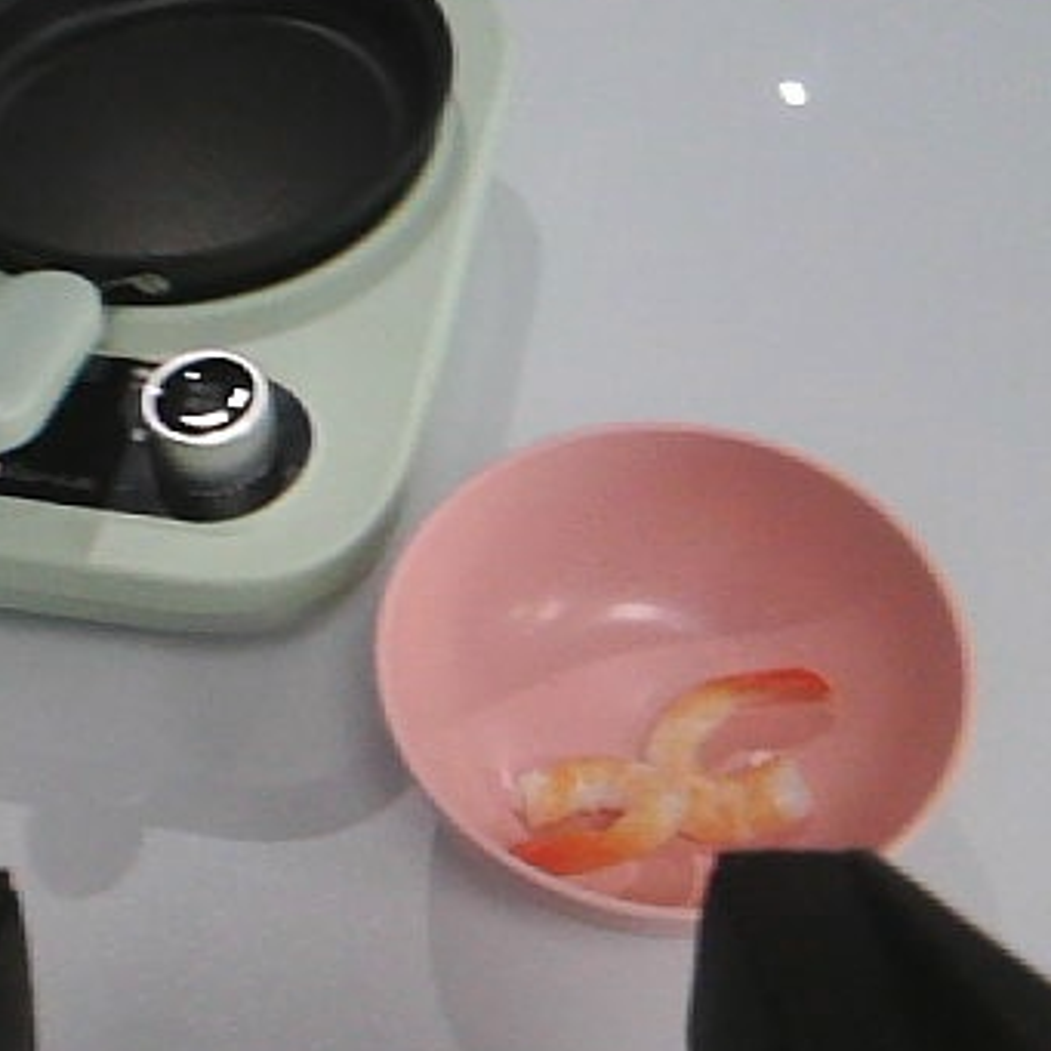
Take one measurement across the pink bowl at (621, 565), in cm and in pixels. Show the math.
Physical span ≈ 13.1 cm
Edge pixels: (405, 759), (931, 566)
Span in the image = √((931 - 405)² + (759 - 566)²) = 560 px
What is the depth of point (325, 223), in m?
0.415
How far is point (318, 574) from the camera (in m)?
0.371
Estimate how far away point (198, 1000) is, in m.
0.367
